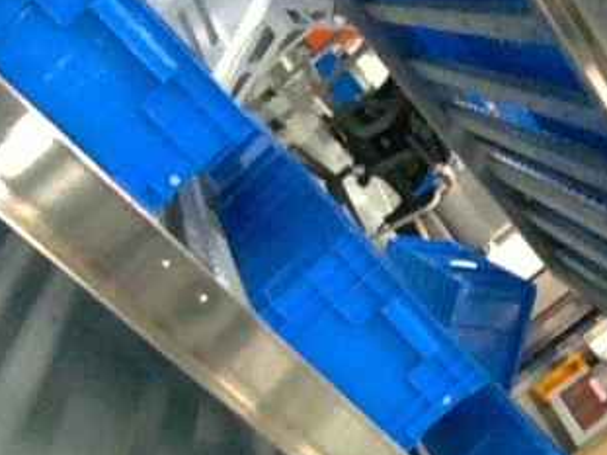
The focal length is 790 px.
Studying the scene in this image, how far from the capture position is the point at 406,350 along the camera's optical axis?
1.024 m

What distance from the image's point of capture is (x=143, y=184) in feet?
2.940

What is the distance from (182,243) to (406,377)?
0.359m

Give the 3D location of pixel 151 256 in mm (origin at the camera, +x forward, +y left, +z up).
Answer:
(802, 147, -30)

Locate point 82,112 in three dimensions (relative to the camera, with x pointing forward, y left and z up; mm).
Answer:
(887, 230, 121)

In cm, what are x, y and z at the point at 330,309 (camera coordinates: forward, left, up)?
(100.9, -3.6, -10.6)

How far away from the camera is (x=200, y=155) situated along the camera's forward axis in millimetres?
923

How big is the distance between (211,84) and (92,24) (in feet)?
0.435

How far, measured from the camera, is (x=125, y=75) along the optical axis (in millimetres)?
888

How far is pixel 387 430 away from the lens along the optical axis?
3.254 ft

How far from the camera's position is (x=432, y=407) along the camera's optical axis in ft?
3.303

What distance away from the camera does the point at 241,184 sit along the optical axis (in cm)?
129.5

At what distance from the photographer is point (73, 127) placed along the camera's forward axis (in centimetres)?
88.3

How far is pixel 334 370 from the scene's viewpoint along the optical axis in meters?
1.028
